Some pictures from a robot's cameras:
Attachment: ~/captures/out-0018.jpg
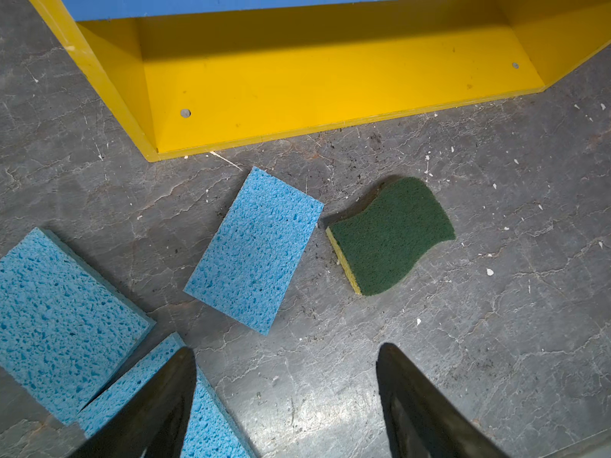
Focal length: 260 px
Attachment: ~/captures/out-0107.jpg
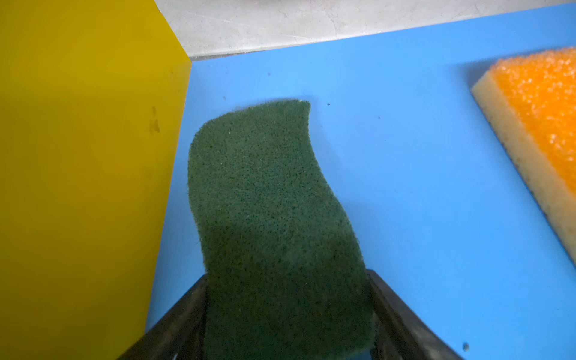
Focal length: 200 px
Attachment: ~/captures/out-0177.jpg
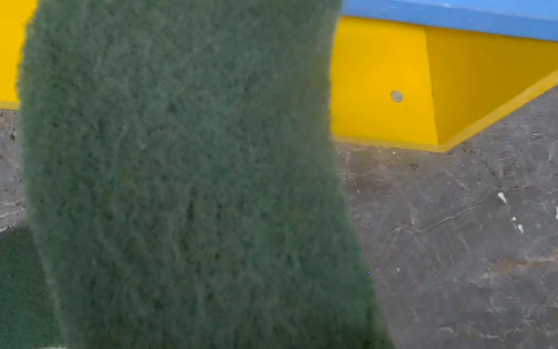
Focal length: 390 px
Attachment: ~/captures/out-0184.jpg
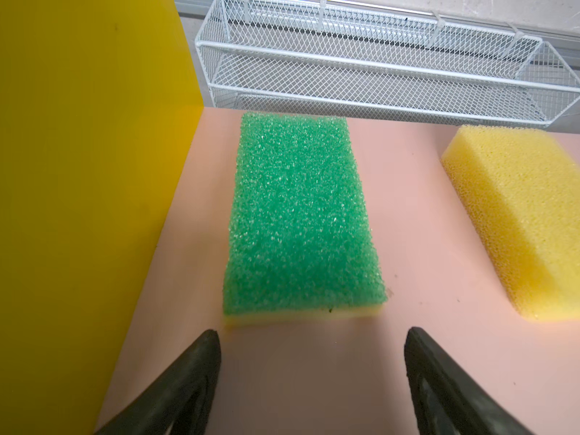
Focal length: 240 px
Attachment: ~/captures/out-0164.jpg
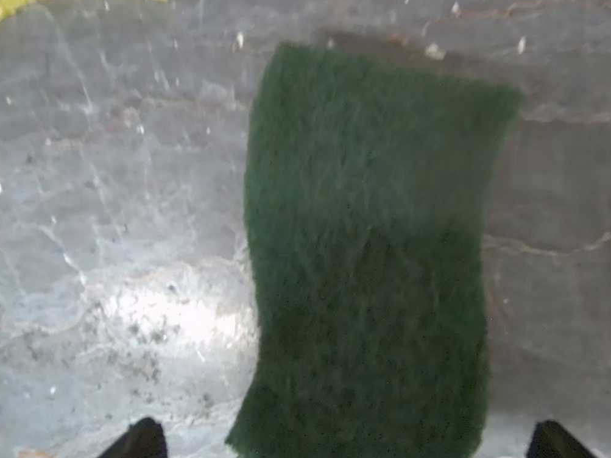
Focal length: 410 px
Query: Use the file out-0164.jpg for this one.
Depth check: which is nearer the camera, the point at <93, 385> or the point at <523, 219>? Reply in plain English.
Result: The point at <93, 385> and the point at <523, 219> differ in depth, and the closer of them is the point at <523, 219>.
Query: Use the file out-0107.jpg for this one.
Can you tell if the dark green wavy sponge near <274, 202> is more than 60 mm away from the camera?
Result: Yes
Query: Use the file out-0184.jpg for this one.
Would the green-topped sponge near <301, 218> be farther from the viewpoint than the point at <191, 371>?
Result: Yes
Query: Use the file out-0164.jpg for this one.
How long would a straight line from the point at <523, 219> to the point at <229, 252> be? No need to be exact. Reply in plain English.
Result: The point at <523, 219> and the point at <229, 252> sit about 96 mm from each other.
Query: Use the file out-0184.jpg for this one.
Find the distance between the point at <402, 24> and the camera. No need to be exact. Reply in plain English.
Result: Relative to the camera, the point at <402, 24> sits at a depth of 313 mm.
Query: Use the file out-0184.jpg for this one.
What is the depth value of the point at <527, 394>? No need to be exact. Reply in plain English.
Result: Measured from the camera, the point at <527, 394> is 96 mm away.
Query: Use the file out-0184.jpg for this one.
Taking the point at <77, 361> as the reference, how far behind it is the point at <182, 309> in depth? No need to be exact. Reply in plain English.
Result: The extra depth of the point at <182, 309> over the point at <77, 361> is 28 mm.
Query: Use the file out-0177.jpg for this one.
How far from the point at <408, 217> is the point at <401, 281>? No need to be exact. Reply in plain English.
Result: The Euclidean distance from the point at <401, 281> to the point at <408, 217> measures 44 mm.
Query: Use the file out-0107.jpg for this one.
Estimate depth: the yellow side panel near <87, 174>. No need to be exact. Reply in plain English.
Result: The camera is separated from the yellow side panel near <87, 174> by 82 mm.
